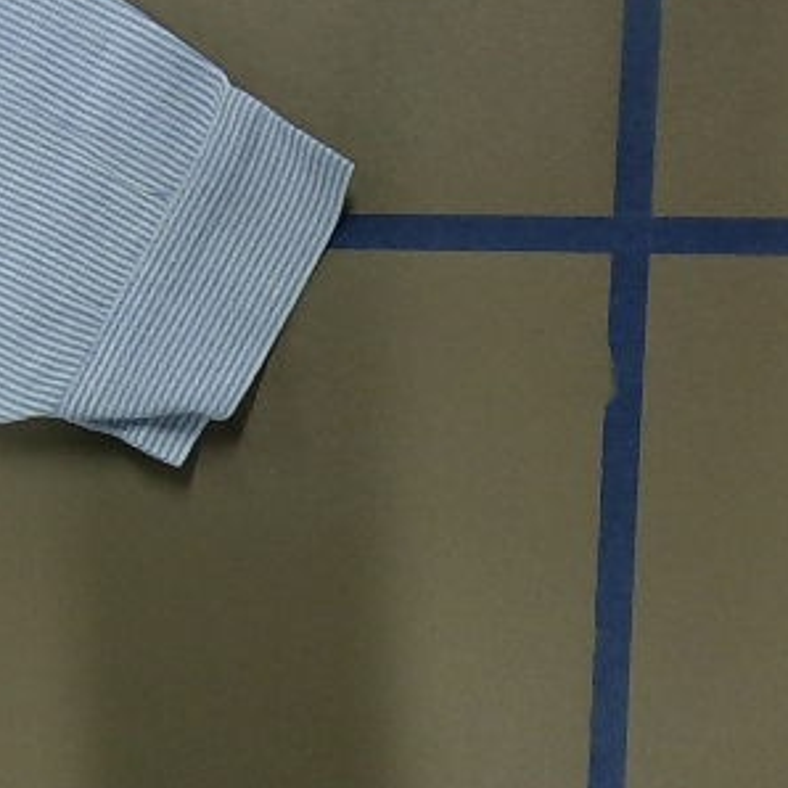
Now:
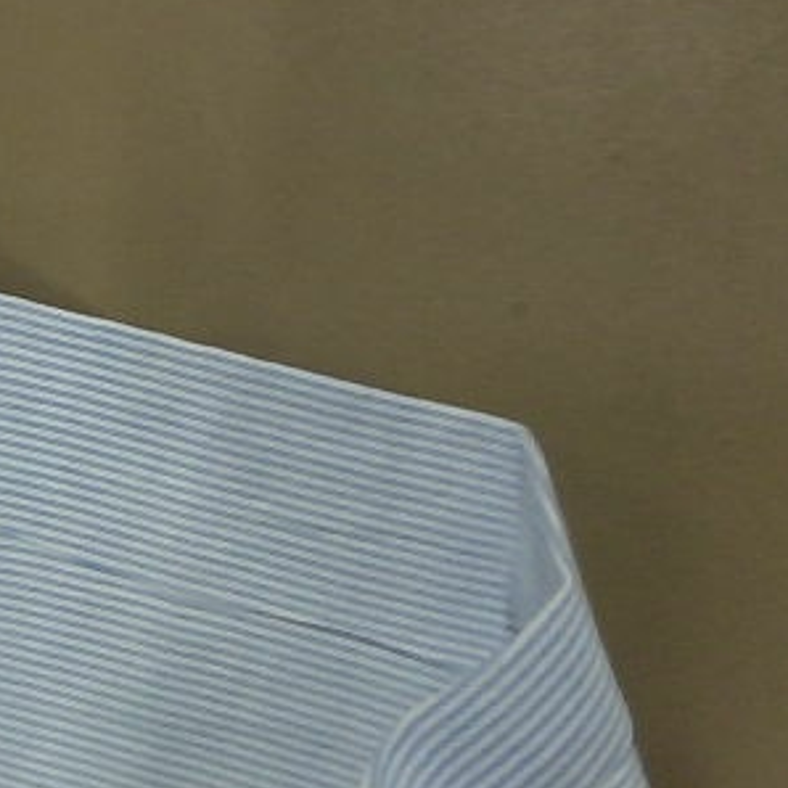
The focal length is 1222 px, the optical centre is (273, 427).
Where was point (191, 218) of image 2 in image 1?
out of view
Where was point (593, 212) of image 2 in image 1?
out of view
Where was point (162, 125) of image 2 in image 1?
out of view
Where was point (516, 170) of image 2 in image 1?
out of view
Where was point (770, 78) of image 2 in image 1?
out of view
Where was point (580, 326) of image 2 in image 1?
out of view
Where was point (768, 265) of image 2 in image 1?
out of view
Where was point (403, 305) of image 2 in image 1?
out of view
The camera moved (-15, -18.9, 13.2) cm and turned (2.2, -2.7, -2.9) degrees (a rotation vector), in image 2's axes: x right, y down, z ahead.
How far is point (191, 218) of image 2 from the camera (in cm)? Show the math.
Match in image 1: out of view, so can't triangulate
Depth ~ 25.7 cm
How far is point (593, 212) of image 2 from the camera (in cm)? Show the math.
Match in image 1: out of view, so can't triangulate
Depth ~ 24.1 cm
